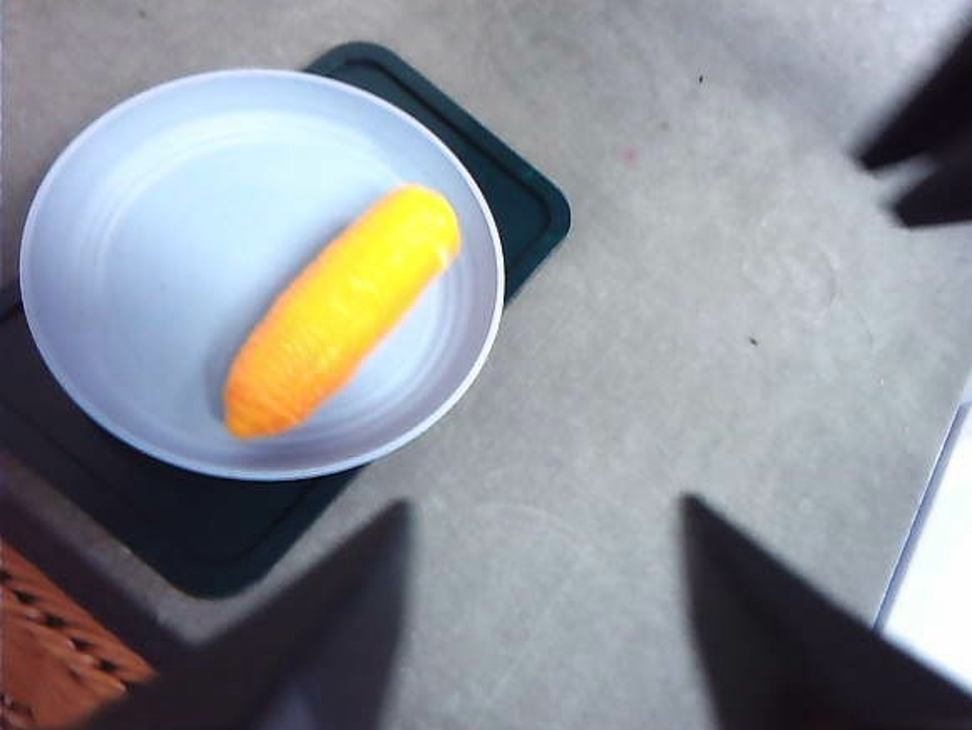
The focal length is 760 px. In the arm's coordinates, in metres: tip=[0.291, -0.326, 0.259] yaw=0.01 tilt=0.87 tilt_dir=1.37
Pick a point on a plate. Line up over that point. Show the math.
Plate: at (194, 198)
Where the gripper would land: (417, 655)
Offset right in the picture ~ -0.123 m
Offset up in the picture ~ 0.196 m
Picture right, in the arm's axes = (cos(yaw), sin(yaw)) = (cos(0.01), sin(0.01)) = (1.000, 0.010)
Picture up, in the arm's axes = (-sin(yaw), cos(yaw)) = (-0.010, 1.000)
Move = offset right * picture right + offset up * picture up = -0.123 * (1.000, 0.010) + 0.196 * (-0.010, 1.000) = (-0.125, 0.195) m
Goal = tip + move = (0.291, -0.326) + (-0.125, 0.195) = (0.166, -0.131) m
Distance to move = sqrt((-0.125)**2 + 0.195**2) = 0.232 m
Lined up to begin with (within 0.02 m)? 0.232 >= 0.02, so no
